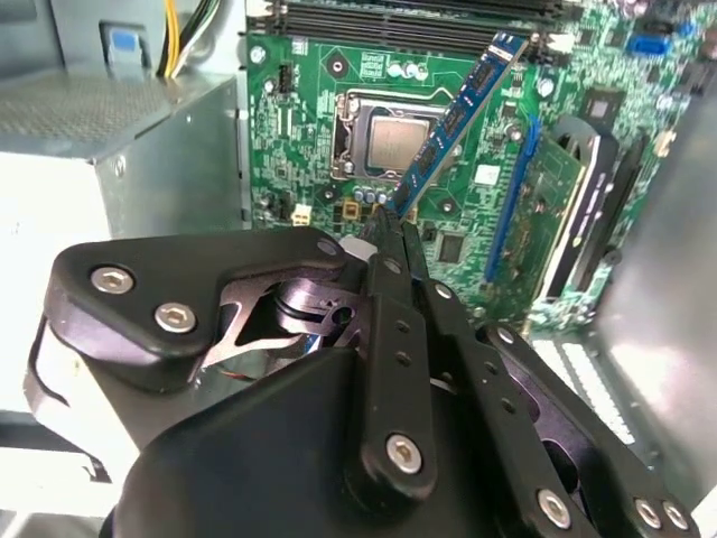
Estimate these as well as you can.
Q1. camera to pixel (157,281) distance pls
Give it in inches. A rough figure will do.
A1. 3

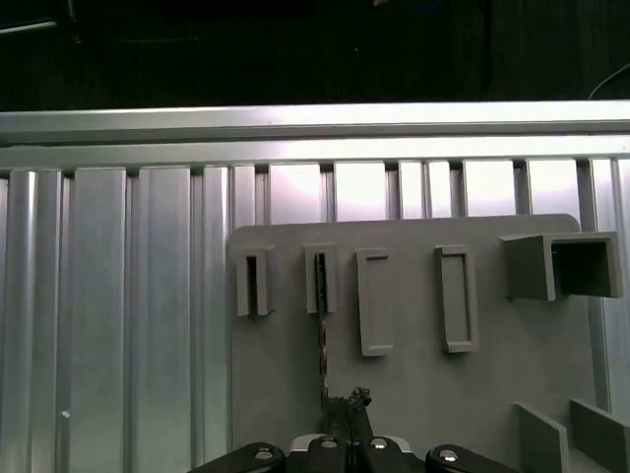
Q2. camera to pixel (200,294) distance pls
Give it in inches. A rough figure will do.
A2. 9

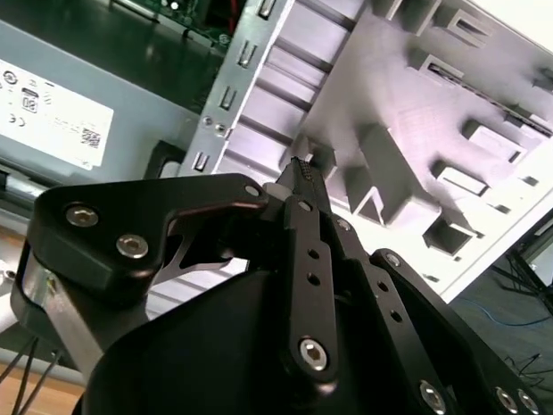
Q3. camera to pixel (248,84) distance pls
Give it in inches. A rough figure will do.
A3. 6

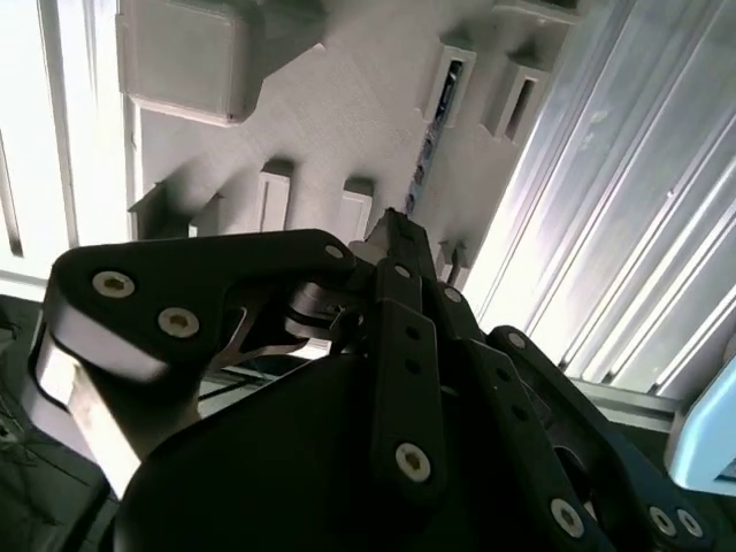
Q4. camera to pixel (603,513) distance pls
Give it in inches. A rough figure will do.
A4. 4

